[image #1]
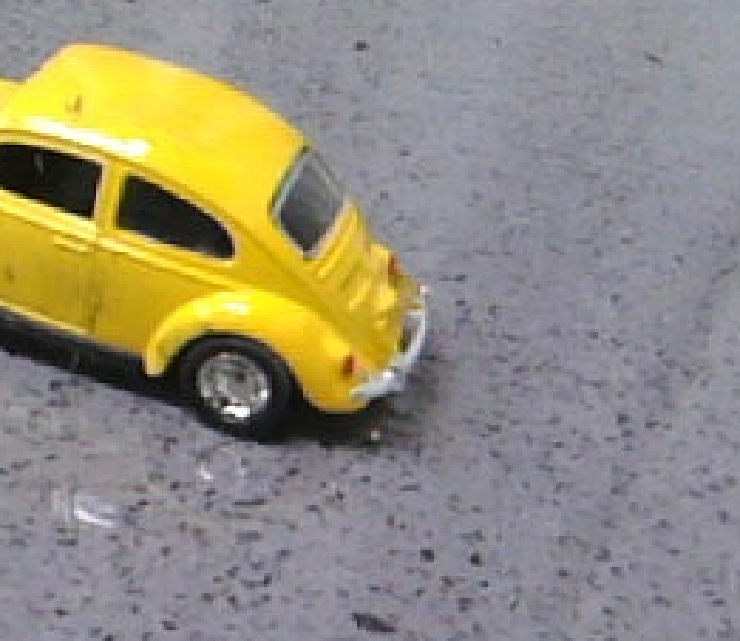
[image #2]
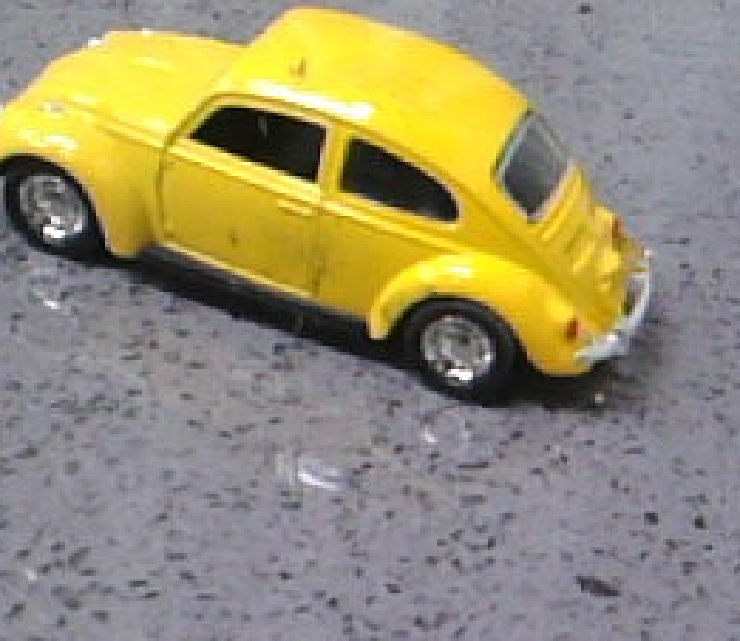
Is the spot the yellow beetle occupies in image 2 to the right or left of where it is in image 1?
right
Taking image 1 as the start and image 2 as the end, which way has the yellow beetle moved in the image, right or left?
right
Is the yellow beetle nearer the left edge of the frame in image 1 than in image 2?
yes
